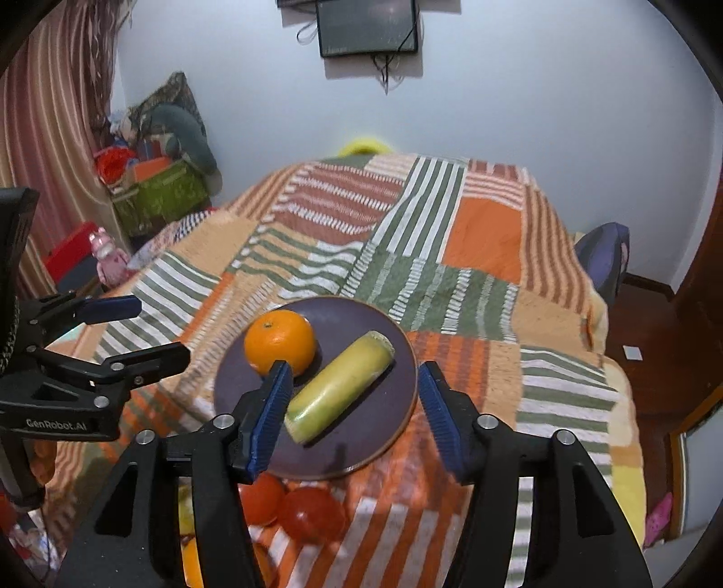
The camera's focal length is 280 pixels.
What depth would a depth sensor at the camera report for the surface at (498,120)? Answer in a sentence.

The surface at (498,120) sits about 863 mm away.

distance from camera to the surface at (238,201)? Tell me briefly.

Looks like 459 mm.

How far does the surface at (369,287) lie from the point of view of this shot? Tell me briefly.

About 353 mm from the camera.

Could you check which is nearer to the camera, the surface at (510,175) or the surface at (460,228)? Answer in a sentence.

The closer one is the surface at (460,228).

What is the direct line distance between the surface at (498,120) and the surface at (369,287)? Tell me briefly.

Looks like 1060 mm.

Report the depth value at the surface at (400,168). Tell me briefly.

About 495 mm.

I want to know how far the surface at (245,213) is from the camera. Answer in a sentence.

Its depth is about 451 mm.

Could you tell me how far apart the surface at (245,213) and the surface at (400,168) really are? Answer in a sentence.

That's roughly 302 mm.

